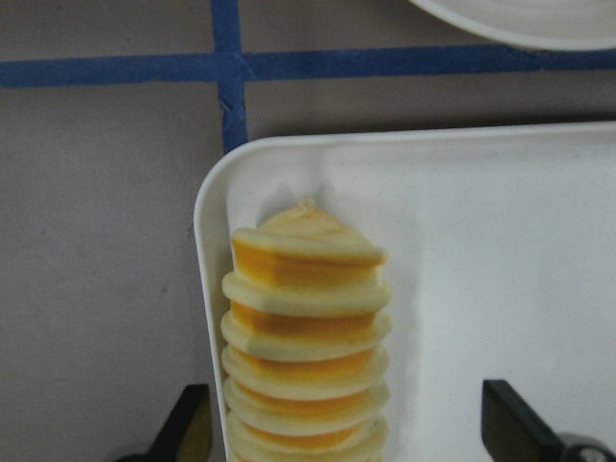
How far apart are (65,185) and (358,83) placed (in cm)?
12.6

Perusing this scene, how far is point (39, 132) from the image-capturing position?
17.7cm

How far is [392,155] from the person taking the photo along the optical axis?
0.570ft

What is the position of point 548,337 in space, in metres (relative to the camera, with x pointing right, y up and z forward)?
(0.104, -0.049, 0.197)

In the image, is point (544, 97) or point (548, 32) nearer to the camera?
point (548, 32)

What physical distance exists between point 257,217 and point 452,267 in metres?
0.085

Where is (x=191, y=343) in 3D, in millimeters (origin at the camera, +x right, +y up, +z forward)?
(-57, -53, 205)

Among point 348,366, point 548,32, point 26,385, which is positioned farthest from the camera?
point 26,385

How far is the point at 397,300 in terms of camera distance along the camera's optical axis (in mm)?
193

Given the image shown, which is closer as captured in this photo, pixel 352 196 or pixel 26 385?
pixel 352 196

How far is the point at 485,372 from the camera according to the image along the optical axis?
20.3 cm

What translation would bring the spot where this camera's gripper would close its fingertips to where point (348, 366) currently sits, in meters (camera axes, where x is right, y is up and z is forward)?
(0.002, 0.010, 0.002)

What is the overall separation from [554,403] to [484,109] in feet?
0.464

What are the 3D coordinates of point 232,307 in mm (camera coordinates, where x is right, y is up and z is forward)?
(-31, -30, 167)

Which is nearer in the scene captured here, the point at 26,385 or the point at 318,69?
the point at 318,69

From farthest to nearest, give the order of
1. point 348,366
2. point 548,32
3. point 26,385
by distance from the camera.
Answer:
point 26,385, point 348,366, point 548,32

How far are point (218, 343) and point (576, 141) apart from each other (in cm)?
16.4

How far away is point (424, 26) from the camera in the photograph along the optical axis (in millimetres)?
161

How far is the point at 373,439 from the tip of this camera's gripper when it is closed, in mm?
35

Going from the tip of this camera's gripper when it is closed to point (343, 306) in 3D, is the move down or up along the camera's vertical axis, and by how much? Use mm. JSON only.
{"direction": "up", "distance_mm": 33}

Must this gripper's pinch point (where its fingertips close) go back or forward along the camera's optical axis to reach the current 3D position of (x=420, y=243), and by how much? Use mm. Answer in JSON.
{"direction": "forward", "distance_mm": 26}

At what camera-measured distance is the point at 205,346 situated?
0.206 meters

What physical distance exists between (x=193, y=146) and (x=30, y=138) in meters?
0.066

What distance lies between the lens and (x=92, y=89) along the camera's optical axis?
0.171 metres

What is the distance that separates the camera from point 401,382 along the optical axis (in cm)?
20.6

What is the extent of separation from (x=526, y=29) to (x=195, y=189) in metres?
0.132

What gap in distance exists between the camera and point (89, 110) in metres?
0.174
